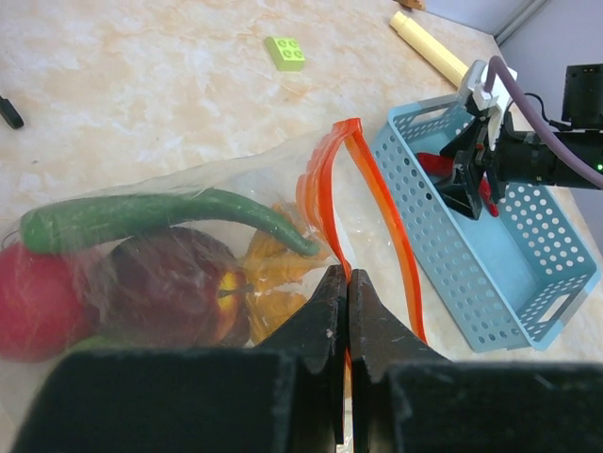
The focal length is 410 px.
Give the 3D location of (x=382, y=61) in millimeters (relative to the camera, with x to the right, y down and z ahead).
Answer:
(126, -253, 615)

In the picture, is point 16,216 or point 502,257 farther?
point 502,257

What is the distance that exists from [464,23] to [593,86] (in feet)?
1.925

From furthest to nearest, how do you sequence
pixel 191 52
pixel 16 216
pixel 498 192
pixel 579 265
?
1. pixel 579 265
2. pixel 191 52
3. pixel 498 192
4. pixel 16 216

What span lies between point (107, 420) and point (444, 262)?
0.437 meters

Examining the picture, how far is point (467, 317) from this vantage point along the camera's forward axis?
1.434ft

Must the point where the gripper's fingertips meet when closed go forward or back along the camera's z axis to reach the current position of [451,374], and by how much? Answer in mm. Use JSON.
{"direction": "back", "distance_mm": 116}

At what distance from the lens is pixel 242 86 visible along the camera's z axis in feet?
1.553

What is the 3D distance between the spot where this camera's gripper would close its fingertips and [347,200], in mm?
325

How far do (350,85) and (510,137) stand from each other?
0.237 meters

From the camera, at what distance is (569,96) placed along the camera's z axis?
351 mm

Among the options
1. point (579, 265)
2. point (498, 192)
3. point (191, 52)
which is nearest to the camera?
point (498, 192)

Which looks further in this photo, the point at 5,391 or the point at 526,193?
the point at 526,193

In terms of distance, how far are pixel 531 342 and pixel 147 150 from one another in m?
0.411

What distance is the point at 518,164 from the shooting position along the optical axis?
0.401 metres

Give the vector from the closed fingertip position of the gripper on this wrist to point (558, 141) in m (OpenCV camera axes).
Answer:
(0.212, -0.096, 0.190)

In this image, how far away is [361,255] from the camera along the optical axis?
0.442 metres

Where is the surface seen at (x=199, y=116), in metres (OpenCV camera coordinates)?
(-0.104, -0.113, 0.432)

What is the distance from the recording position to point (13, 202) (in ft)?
1.078

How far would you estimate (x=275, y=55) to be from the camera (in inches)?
19.94

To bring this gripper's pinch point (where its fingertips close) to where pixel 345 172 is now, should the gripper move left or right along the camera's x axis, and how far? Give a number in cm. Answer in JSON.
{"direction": "right", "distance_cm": 3.6}

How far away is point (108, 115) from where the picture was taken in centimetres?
39.1

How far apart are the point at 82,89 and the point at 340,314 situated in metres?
0.386

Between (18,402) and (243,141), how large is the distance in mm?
287

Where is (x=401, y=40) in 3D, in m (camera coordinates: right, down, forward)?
(0.168, -0.312, 0.665)

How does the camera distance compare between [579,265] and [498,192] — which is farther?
[579,265]

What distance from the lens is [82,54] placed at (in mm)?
407
